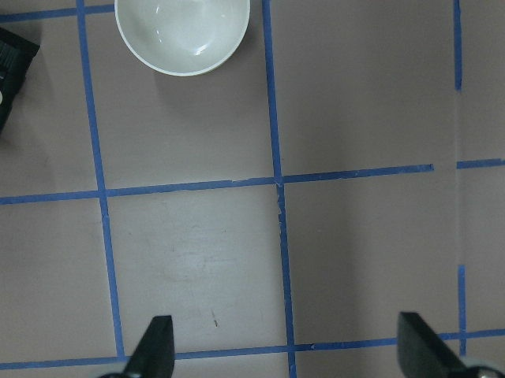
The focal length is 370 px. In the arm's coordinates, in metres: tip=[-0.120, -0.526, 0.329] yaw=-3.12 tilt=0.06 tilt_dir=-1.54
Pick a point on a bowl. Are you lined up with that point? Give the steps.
Bowl: at (186, 33)
Going straight down, the gripper lands at: (266, 218)
Offset right in the image ≈ -0.097 m
Offset up in the image ≈ 0.245 m
Image right, in the arm's axes = (cos(yaw), sin(yaw)) = (cos(-3.12), sin(-3.12)) = (-1.000, -0.022)
Image up, in the arm's axes = (-sin(yaw), cos(yaw)) = (0.022, -1.000)
Move = offset right × image right + offset up × image up = -0.097 × (-1.000, -0.022) + 0.245 × (0.022, -1.000) = (0.102, -0.243) m
Goal = tip + move = (-0.120, -0.526) + (0.102, -0.243) = (-0.018, -0.769) m
Distance to move = √(0.102² + (-0.243)²) = 0.264 m
Lined up (within 0.02 m)? 0.264 ≥ 0.02, so no
